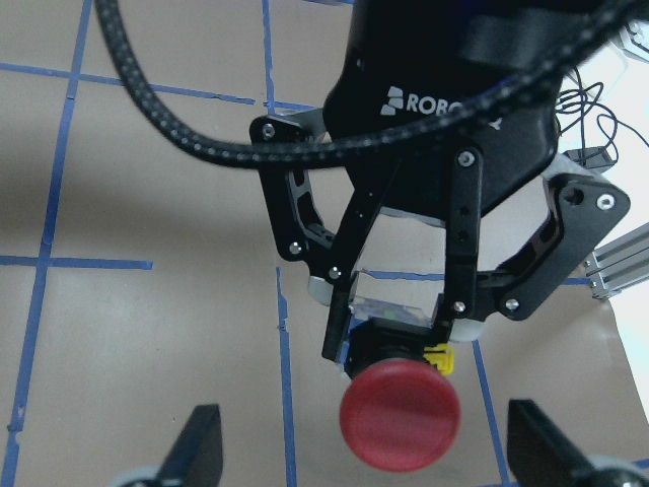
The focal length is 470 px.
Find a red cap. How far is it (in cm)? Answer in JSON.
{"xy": [399, 411], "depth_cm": 15.1}
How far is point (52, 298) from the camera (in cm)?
45.3
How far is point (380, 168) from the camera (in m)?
0.172
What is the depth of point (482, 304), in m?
0.185
